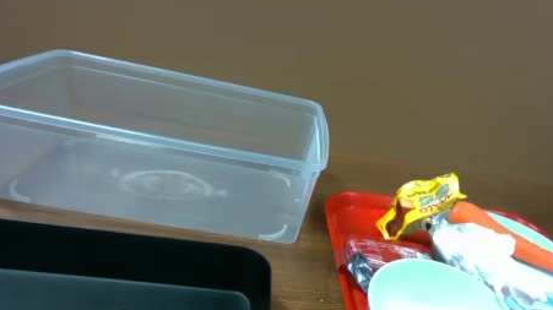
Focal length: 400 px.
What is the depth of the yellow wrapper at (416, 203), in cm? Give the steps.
True span ≈ 9.7 cm
Edge pixels: (379, 228), (455, 177)
Span in the image = √((455 − 379)² + (228 − 177)²) = 92 px
Distance from the camera = focal length × true span ÷ span in the image = 400 × 9.7 ÷ 92 = 42.2 cm
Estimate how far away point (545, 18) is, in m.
0.574
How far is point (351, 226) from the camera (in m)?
0.452
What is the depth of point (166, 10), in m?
0.513
